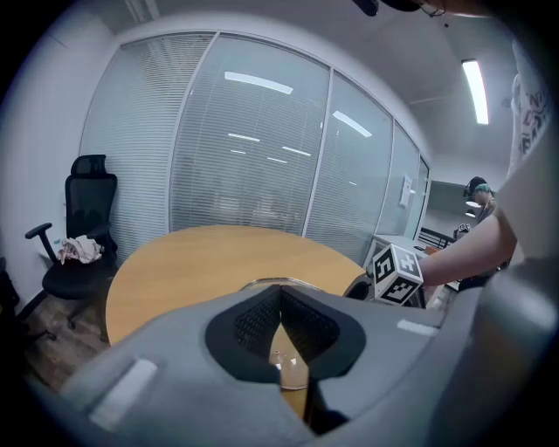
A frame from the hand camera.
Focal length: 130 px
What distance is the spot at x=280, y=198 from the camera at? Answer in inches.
41.1 in
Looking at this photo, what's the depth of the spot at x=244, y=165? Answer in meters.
0.898 m
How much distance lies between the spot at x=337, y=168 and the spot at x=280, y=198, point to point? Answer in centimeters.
61.6 cm
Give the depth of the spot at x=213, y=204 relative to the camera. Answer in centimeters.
90.4 cm
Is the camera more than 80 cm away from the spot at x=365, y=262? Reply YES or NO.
YES
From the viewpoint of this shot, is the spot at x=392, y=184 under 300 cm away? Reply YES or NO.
YES
